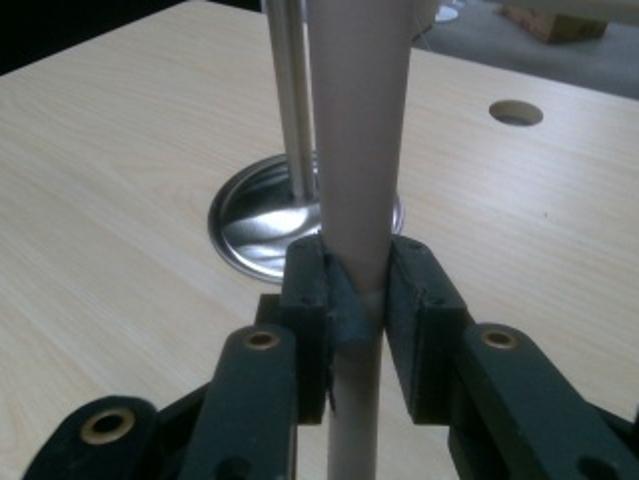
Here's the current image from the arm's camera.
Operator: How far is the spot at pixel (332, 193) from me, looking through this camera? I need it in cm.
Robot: It's roughly 8.3 cm from the lens.
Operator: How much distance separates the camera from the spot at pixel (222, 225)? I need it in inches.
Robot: Around 12.7 in.
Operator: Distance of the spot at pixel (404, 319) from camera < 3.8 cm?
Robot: no
